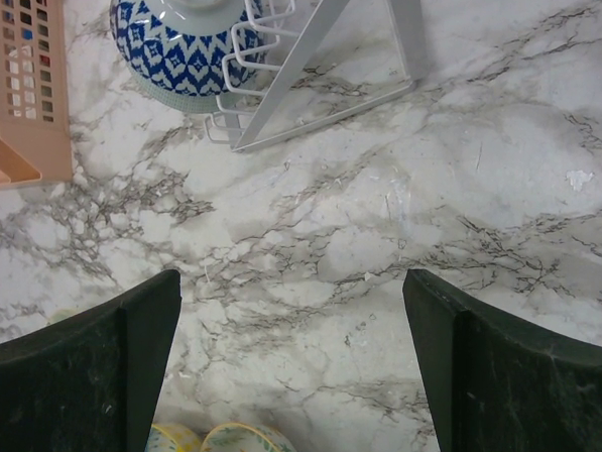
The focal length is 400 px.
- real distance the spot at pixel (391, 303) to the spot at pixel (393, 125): 0.15 metres
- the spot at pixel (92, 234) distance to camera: 0.56 metres
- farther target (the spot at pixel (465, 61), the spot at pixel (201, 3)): The spot at pixel (465, 61)
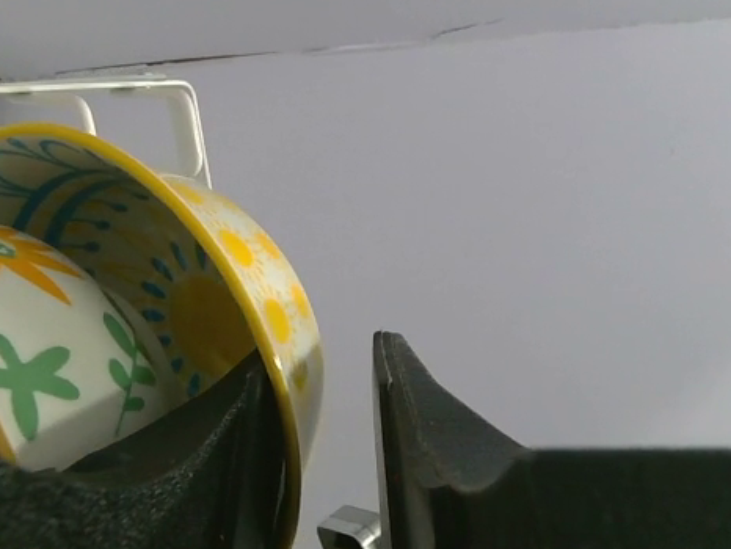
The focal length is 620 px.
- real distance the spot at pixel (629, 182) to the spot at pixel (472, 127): 0.17 metres
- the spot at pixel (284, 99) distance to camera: 0.58 metres
